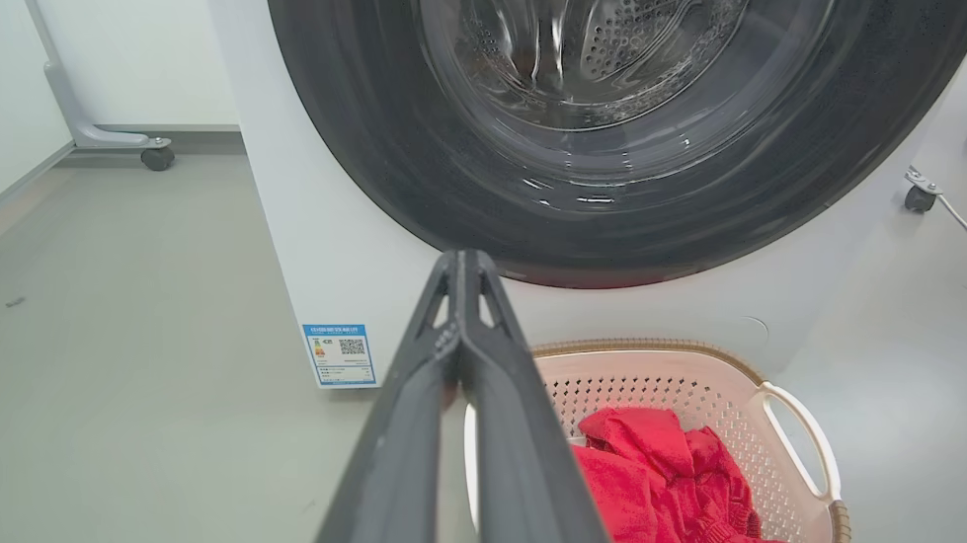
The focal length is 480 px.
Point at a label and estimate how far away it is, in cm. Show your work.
Pixel: (334, 341)
Endpoints: (310, 356), (369, 354)
Size in pixels = √((369 - 310)² + (356 - 354)²) = 59 px
Real size ≈ 6.9 cm
Distance from the camera = focal length · real size / size in pixels = 480 · 6.9 / 59 = 56.1 cm
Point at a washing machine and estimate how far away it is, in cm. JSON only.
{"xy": [594, 74], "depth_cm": 41.1}
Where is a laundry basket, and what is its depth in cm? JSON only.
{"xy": [677, 375], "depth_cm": 50.7}
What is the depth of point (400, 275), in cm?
48.1
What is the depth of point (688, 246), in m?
0.434
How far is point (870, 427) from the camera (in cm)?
59.0
